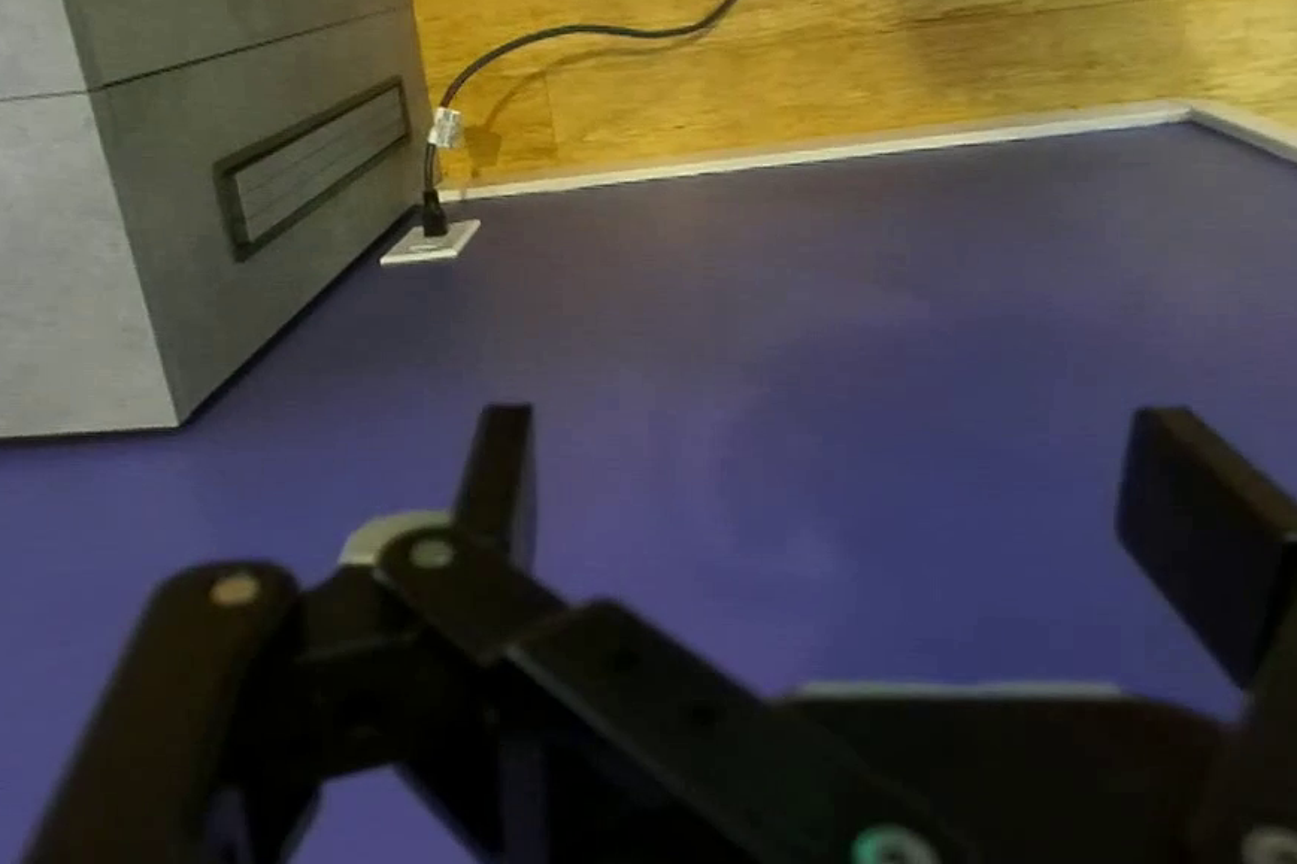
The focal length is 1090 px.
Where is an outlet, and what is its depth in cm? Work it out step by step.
Location: (455, 236)
Edge pixels: (387, 252), (472, 236)
Span in pixels = √((472 - 387)² + (252 - 236)²) = 86 px
Physical span ≈ 8.9 cm
Distance = focal length × physical span / span in pixels = 1090 × 8.9 / 86 = 112.8 cm
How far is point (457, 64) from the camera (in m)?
1.359
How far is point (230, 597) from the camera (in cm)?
10.6
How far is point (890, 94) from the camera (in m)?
1.340
